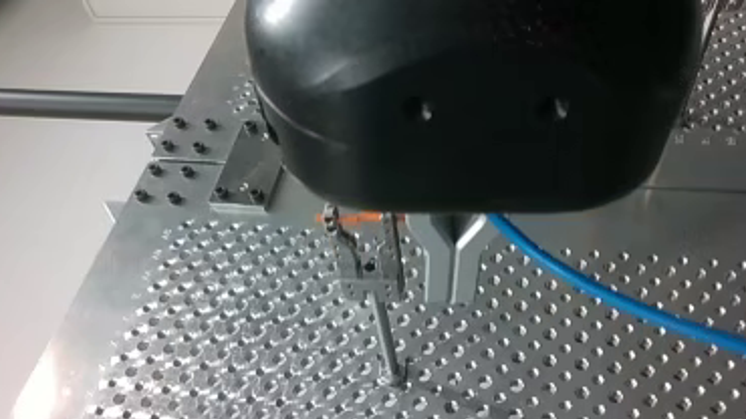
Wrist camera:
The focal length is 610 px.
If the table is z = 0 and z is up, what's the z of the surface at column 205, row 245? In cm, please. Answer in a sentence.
Relative to the table, the height of the surface at column 205, row 245 is 0.0 cm.

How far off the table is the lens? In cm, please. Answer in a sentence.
The camera is 37.1 cm above the table.

